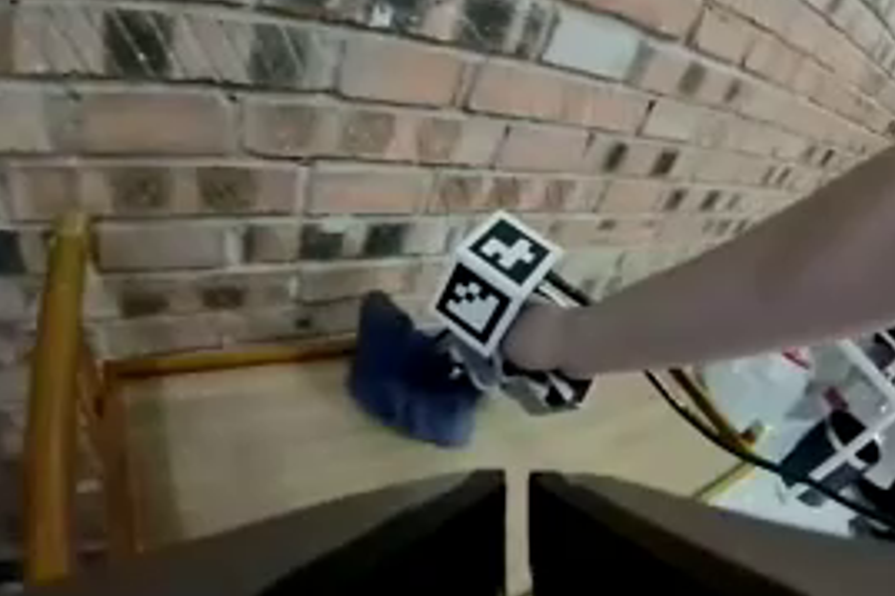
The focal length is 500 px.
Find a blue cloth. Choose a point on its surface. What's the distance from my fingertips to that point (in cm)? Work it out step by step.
Where the fingertips would meet: pixel (534, 467), depth ≈ 11.0 cm
Blue cloth: pixel (404, 377), depth ≈ 45.1 cm
Ahead = object depth - fingertip depth = 45.1 - 11.0 = 34.1 cm
Right of the fingertips ≈ -9.7 cm
Down from the fingertips ≈ 7.8 cm
Distance = sqrt(ahead^2 + right^2 + down^2) = sqrt(34.1^2 + (-9.7)^2 + 7.8^2) = 36.3 cm
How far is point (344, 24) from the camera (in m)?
0.349
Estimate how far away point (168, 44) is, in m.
0.295
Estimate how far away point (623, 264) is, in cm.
80.4
